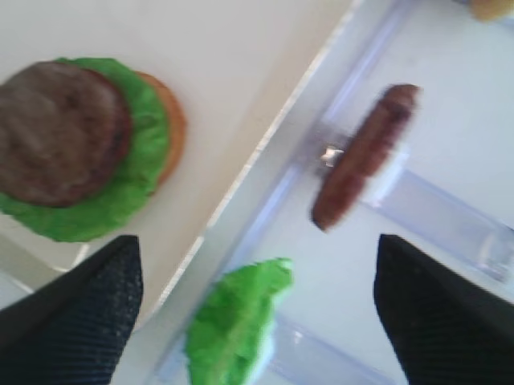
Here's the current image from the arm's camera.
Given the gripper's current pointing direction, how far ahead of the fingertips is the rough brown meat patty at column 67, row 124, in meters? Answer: 0.128 m
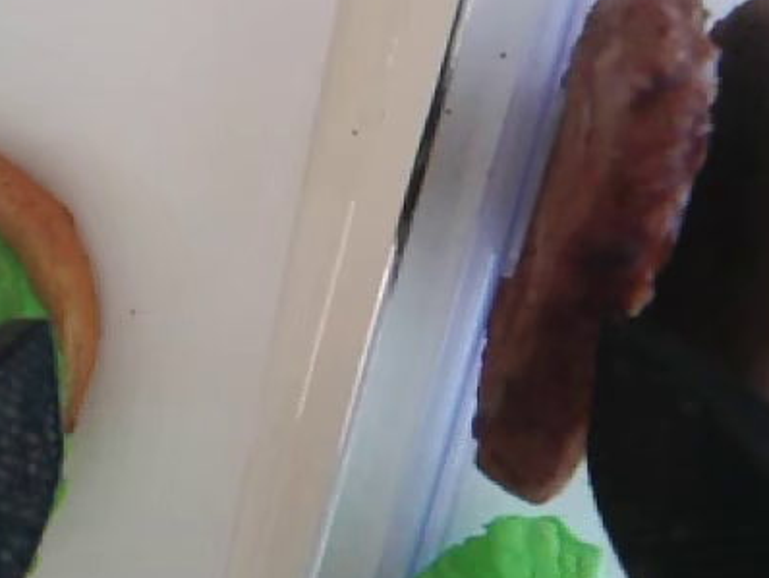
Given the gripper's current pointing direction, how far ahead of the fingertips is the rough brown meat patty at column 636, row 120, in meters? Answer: 0.014 m
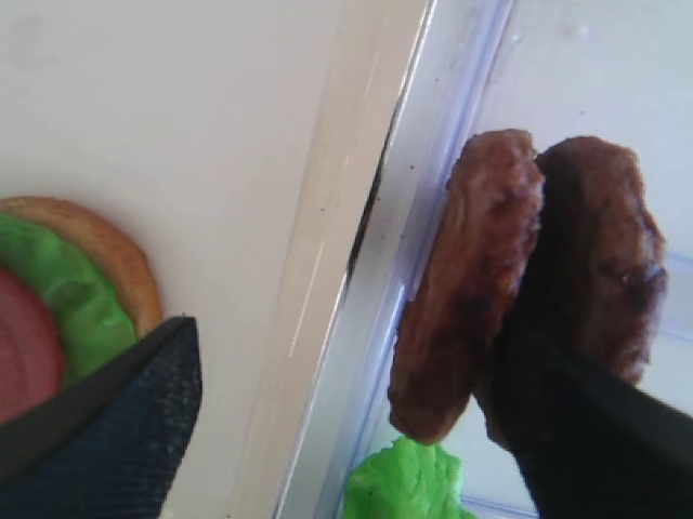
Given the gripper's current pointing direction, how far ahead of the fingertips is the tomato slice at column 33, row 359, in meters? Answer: 0.048 m
